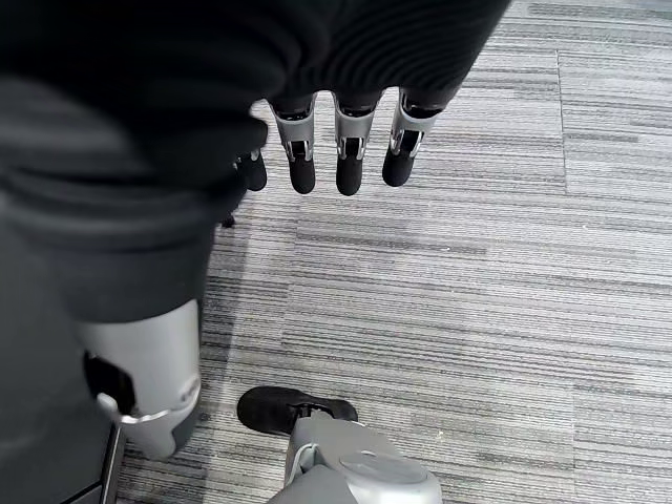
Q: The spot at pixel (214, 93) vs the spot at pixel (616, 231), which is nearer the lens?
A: spot at pixel (214, 93)
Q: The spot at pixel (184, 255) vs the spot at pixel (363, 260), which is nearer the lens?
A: spot at pixel (184, 255)
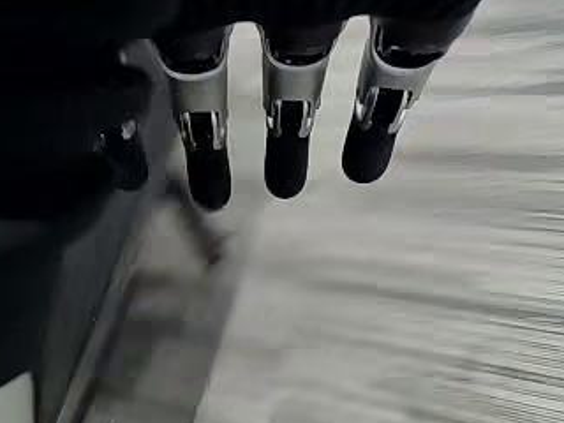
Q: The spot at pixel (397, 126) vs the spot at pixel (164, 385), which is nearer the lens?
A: spot at pixel (397, 126)
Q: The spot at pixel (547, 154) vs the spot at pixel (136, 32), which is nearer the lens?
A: spot at pixel (136, 32)
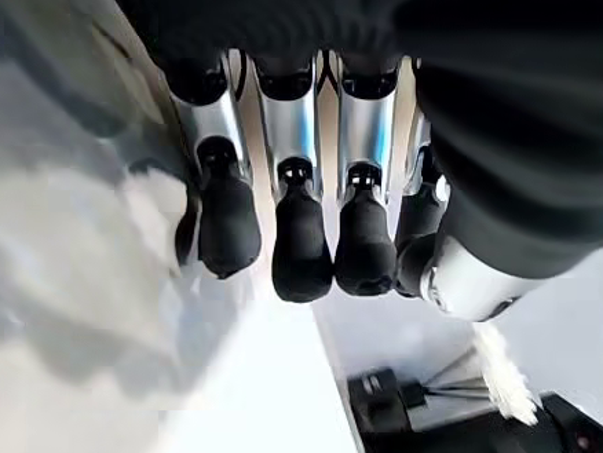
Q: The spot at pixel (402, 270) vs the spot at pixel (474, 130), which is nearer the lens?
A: spot at pixel (474, 130)
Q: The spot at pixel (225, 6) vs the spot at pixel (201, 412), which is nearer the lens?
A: spot at pixel (225, 6)
